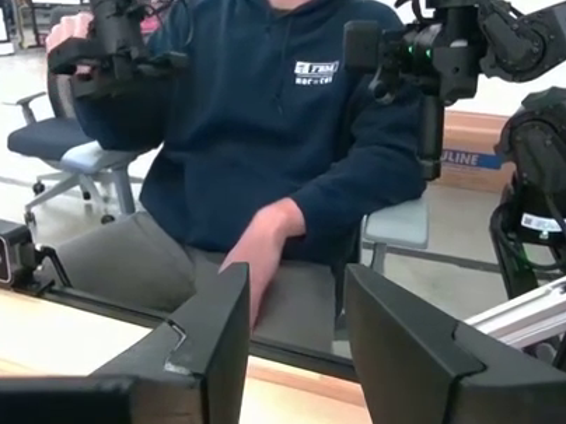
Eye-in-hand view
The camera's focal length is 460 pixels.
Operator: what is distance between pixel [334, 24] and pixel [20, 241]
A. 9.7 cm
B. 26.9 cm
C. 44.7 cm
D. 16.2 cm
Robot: C. 44.7 cm
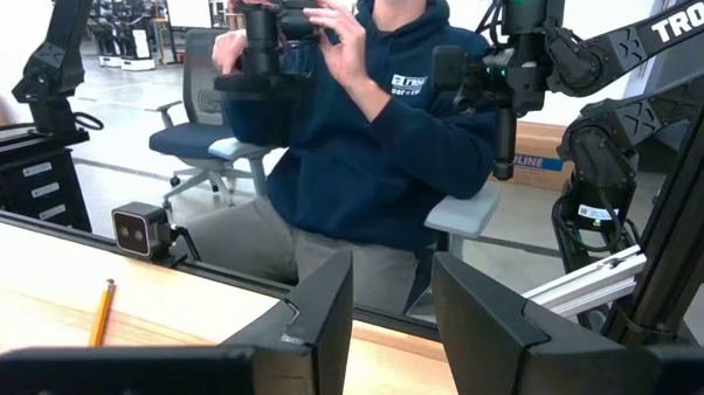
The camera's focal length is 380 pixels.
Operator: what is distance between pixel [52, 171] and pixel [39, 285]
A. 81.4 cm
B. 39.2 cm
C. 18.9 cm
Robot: B. 39.2 cm
